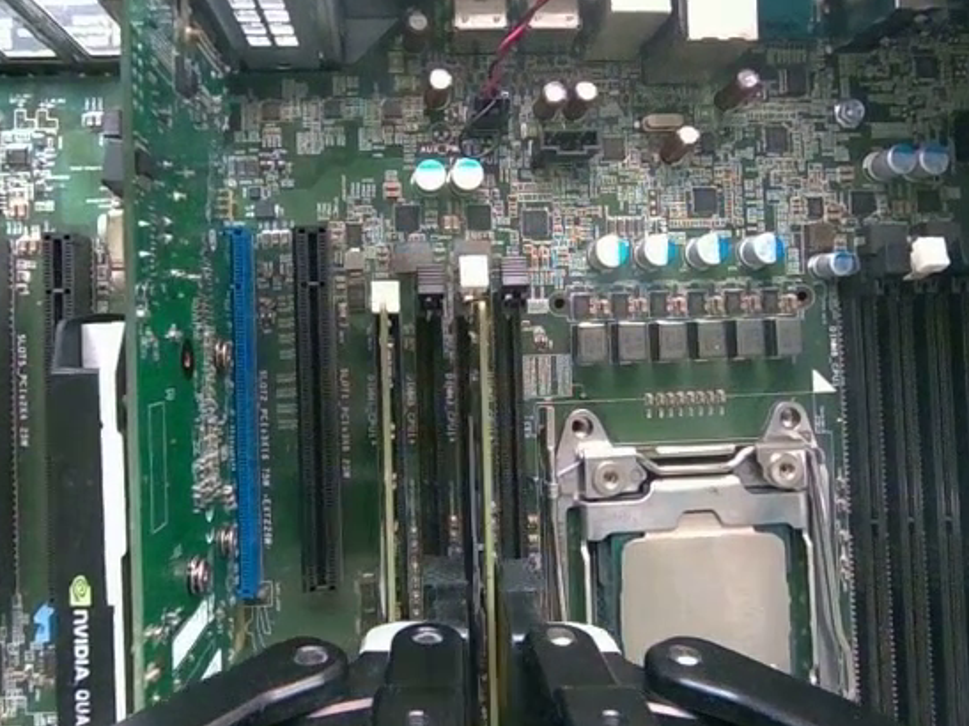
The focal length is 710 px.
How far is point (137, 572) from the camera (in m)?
0.108
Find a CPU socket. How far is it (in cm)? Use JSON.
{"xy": [704, 578], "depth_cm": 17.6}
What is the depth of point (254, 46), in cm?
16.8
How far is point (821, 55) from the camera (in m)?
0.190
